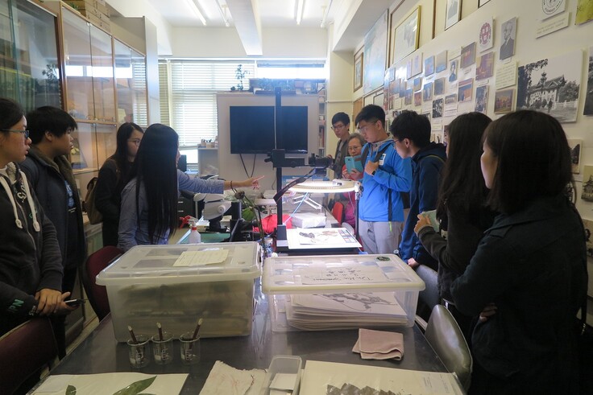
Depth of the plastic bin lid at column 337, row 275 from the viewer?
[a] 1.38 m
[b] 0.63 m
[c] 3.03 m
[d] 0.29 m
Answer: [a]
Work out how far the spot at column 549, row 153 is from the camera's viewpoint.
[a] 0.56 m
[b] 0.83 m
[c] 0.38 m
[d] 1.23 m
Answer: [d]
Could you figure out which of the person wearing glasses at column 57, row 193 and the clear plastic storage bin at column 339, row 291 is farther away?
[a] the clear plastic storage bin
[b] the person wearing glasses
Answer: [b]
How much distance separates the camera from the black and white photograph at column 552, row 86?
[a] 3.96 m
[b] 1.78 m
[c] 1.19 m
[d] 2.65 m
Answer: [b]
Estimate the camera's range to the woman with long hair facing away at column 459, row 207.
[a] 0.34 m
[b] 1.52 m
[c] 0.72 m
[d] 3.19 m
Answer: [b]
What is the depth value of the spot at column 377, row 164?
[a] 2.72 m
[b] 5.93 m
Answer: [a]
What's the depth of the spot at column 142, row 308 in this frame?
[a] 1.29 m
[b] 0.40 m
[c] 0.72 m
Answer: [a]
